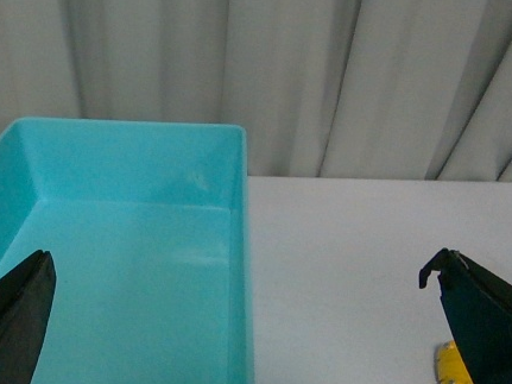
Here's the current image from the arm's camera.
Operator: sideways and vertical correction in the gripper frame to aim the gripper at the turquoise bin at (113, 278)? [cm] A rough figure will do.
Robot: Move 8 centimeters left and 25 centimeters down.
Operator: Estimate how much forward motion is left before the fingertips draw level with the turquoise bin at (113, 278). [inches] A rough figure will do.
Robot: About 10 inches, forward only.
